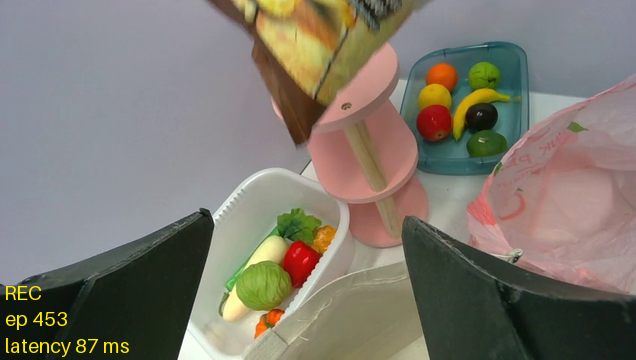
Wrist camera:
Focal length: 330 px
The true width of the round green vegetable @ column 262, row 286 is 9.3 cm.
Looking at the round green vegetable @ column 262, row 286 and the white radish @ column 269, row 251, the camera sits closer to the round green vegetable.
